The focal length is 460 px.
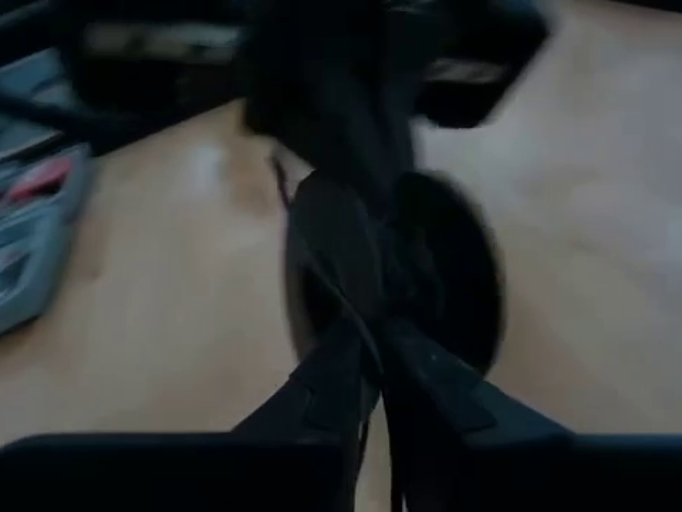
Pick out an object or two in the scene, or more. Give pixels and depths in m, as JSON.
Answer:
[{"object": "puck", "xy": [401, 278], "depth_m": 0.123}]

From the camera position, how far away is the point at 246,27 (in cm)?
16.1

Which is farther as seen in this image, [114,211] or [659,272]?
[114,211]

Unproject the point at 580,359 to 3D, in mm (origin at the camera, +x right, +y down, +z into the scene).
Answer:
(90, 39, 176)

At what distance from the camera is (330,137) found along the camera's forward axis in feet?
0.51

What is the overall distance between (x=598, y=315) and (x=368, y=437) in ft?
0.34

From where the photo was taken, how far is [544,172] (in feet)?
0.87

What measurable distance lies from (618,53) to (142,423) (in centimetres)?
40.0

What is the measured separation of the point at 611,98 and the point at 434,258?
0.826 ft

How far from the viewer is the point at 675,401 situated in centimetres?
15.6

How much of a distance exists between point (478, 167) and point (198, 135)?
295 mm

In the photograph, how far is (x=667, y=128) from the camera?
0.27 m

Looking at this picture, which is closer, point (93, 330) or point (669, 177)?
point (669, 177)

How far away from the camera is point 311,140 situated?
0.539 ft

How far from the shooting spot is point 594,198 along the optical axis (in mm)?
240

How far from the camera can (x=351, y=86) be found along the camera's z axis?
6.08 inches

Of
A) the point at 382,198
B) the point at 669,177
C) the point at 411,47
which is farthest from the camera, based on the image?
the point at 669,177

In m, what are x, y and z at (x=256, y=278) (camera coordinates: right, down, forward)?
(-0.050, 0.013, 0.266)
